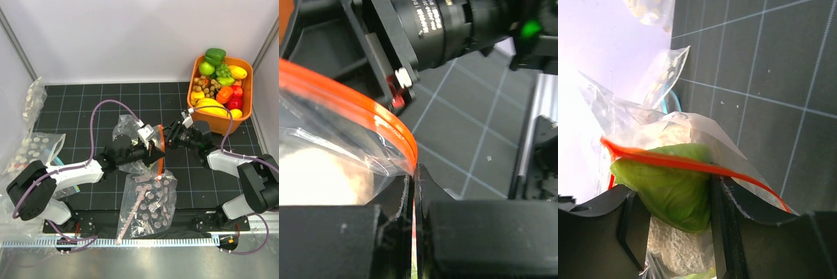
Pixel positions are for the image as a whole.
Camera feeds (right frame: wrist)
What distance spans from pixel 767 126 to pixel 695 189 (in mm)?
204

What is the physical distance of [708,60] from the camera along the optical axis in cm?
44.6

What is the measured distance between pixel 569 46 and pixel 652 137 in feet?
2.150

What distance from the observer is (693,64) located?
51.1 centimetres

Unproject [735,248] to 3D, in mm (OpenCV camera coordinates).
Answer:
(12, 34, 72)

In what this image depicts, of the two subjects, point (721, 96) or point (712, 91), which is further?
point (712, 91)

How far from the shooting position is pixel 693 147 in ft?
0.401

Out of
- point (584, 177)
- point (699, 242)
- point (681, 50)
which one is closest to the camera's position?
point (699, 242)

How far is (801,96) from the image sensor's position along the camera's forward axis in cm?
24.3

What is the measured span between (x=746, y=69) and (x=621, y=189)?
0.289m

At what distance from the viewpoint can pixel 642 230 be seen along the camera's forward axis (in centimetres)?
9.1

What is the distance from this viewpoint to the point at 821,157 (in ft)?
0.728

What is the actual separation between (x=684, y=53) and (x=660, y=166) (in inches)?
19.35

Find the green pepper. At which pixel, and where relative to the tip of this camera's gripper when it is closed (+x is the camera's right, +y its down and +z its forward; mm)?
(664, 185), offset (-5, 4, -42)

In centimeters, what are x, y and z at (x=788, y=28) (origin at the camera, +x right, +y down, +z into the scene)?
(10.2, -12.6, 26.1)

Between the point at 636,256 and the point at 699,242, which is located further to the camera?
the point at 699,242

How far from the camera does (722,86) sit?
395 millimetres

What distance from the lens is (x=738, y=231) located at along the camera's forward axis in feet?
0.223
